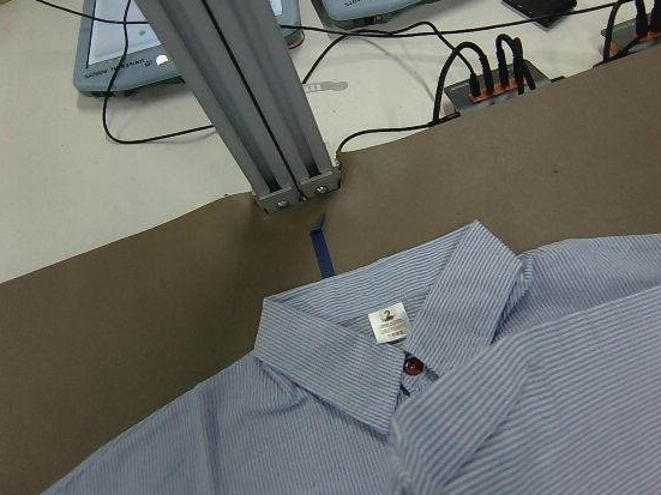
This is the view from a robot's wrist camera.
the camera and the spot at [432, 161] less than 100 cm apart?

yes

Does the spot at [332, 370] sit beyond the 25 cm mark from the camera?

yes

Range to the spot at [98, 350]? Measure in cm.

42.6 cm

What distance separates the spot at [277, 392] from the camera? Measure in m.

0.374 m

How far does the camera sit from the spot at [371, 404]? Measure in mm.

356 mm

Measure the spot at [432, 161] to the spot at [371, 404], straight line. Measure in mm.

195 mm

